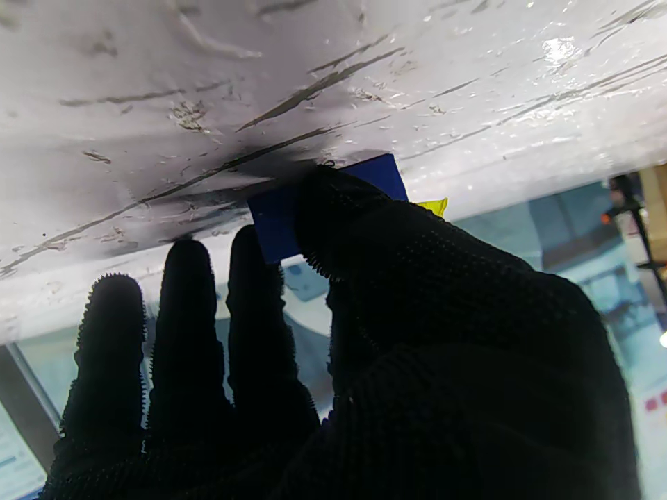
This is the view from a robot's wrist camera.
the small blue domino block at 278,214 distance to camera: 90 millimeters
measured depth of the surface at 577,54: 68 millimeters
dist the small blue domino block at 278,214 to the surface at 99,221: 38 millimeters
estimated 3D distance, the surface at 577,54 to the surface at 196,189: 71 millimeters
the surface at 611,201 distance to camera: 1057 millimeters
